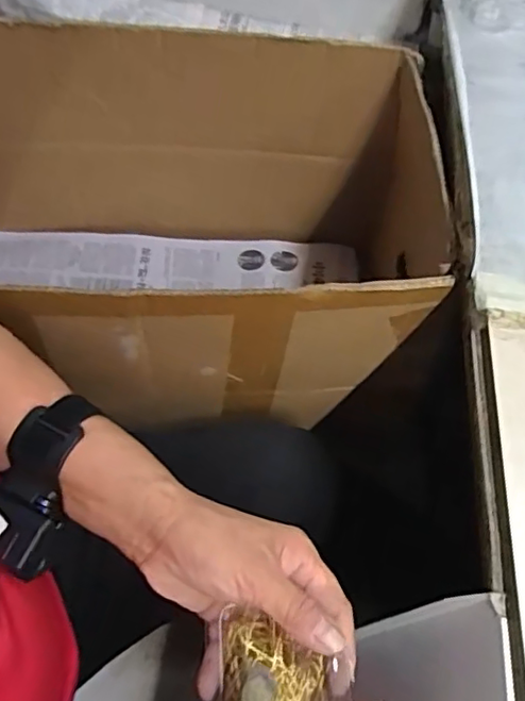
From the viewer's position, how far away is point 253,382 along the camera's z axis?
608mm

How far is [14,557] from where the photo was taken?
0.35 m

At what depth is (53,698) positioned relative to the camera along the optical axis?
1.402 ft

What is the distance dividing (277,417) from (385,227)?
35.1 centimetres

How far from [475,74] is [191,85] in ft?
1.02

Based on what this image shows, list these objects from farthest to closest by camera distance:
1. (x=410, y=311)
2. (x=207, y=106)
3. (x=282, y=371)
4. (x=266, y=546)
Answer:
(x=207, y=106) → (x=282, y=371) → (x=410, y=311) → (x=266, y=546)

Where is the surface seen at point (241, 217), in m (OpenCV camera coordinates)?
(-0.028, -0.187, 0.887)

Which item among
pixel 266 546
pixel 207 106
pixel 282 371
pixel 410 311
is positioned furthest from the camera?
pixel 207 106

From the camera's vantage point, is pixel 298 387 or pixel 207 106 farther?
pixel 207 106

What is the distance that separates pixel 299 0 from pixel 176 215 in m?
0.32

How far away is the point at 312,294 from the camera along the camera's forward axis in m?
0.49

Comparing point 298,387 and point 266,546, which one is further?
point 298,387

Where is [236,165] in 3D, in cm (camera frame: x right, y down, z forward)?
(-3.3, -24.2, 82.2)

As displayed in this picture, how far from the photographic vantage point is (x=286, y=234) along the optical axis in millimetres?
909

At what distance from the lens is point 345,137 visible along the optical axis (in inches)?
30.45

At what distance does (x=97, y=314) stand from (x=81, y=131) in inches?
15.04

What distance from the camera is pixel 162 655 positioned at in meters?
1.02

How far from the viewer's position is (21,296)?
1.581 ft

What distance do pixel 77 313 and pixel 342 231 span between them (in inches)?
19.23

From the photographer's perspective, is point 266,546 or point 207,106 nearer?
point 266,546

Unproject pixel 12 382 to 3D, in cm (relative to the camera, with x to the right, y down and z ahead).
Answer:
(-14.9, 1.8, 38.5)

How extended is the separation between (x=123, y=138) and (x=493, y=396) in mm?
565

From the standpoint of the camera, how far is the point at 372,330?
541mm
